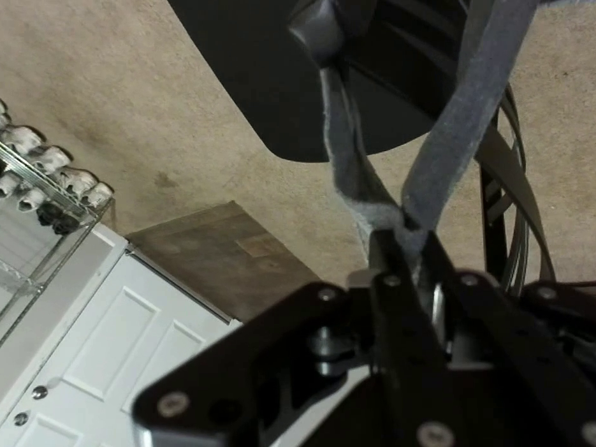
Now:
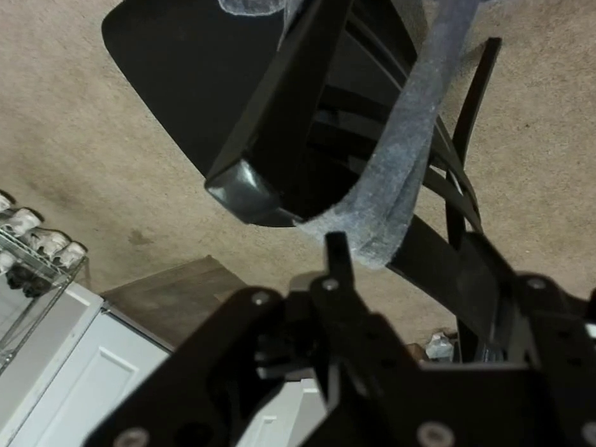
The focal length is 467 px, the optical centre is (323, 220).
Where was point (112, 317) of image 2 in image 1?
[136, 259]
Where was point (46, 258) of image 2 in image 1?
[75, 197]
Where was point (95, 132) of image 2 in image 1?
[126, 70]
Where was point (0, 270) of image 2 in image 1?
[31, 206]
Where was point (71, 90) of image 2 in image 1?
[103, 25]
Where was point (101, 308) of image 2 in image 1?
[125, 250]
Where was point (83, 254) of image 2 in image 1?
[109, 194]
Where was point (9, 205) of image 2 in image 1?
[40, 143]
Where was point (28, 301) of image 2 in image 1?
[57, 238]
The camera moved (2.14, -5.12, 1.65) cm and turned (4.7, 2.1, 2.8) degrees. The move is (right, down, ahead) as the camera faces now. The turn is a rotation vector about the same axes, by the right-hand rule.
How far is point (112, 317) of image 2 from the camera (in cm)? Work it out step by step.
In image 1: (136, 259)
Lens distortion: small
Corrected for the turn = (136, 259) rotated by (-4.7, -2.1, -2.8) degrees = (117, 309)
Parallax in y = 309 - 317 = -8 px, too small to triangulate
Depth ≈ 286.9 cm
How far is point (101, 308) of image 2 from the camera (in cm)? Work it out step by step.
In image 1: (125, 250)
Lens distortion: small
Corrected for the turn = (125, 250) rotated by (-4.7, -2.1, -2.8) degrees = (105, 300)
Parallax in y = 300 - 308 = -8 px, too small to triangulate
Depth ≈ 282.1 cm
